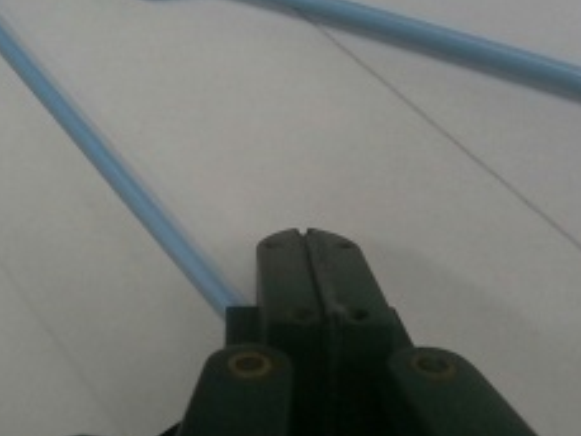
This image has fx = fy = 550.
Between pixel column 430, row 272 and pixel column 265, row 287, how far is it? Answer in centimeters.
Answer:
4.5
Give me the direct distance from pixel column 57, row 34 to pixel column 359, row 201. Answer in centimeters.
Answer:
8.9
Let me know whether pixel column 528, row 211 is farther from the camera than 4.8 centimeters. (Y/N)
Answer:
Y
which is nearer, pixel column 265, row 287 or pixel column 287, row 201
Answer:
pixel column 265, row 287
Pixel column 57, row 34 or pixel column 359, row 201: which one is farther away from the camera?
Answer:
pixel column 57, row 34
I'd like the distance from the camera to pixel column 44, row 252. Answer in centimeters.
Answer:
12.2
